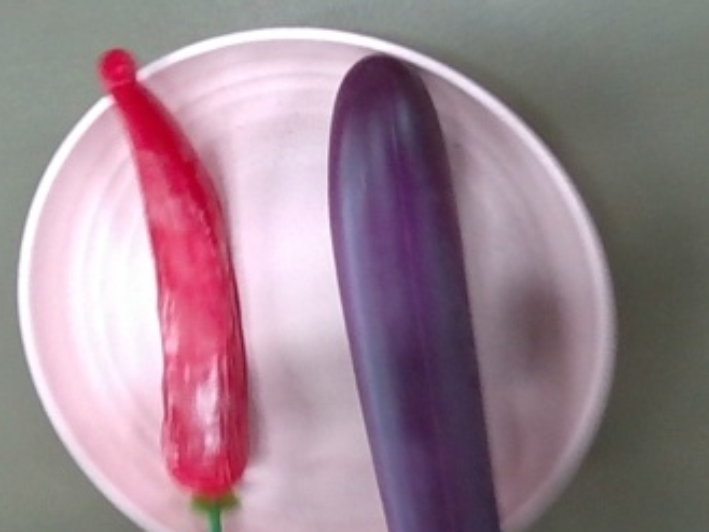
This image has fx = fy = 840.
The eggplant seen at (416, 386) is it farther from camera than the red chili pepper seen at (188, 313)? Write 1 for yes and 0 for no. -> 0
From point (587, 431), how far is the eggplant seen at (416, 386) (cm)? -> approx. 7.3 centimeters
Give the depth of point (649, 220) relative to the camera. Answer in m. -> approx. 0.276 meters
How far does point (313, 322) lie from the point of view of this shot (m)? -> approx. 0.297 meters
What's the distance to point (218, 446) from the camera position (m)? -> approx. 0.290 meters
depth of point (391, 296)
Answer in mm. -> approx. 232 millimeters
